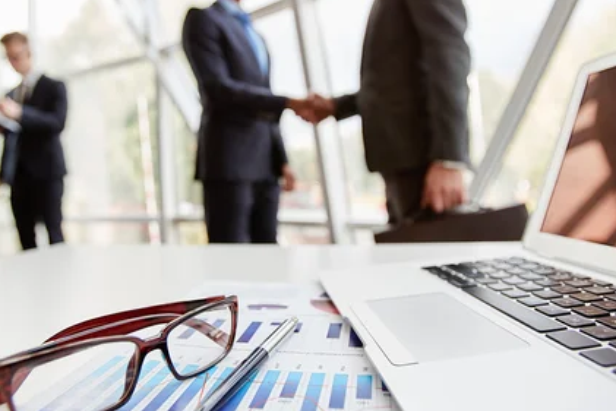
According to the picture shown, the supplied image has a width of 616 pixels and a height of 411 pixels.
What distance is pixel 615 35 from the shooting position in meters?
1.67

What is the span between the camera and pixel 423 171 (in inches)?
55.0

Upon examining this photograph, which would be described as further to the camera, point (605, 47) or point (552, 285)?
point (605, 47)

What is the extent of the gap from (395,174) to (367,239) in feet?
5.33

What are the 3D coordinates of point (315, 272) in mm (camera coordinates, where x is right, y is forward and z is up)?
(10, 730, -112)

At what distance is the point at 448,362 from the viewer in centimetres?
33

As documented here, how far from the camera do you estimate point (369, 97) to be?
4.70 ft

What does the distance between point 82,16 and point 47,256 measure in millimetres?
3956

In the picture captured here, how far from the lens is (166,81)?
3566mm

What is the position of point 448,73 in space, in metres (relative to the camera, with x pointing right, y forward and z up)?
(0.40, 1.24, 0.38)

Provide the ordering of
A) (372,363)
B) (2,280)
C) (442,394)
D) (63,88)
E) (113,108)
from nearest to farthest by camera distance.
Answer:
(442,394) < (372,363) < (2,280) < (63,88) < (113,108)

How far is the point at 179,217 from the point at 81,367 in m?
3.72

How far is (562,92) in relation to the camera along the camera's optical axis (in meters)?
1.93

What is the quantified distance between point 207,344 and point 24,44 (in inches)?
112

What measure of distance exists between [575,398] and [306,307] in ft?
0.98

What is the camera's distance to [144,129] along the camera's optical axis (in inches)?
155

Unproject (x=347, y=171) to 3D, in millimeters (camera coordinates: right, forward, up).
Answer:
(266, 2970, 240)

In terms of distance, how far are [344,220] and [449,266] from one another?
2.34 meters

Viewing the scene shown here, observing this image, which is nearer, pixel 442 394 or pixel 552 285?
pixel 442 394

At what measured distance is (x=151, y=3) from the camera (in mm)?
3465

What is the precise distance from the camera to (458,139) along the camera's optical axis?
1.26 metres

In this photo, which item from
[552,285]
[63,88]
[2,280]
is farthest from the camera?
[63,88]
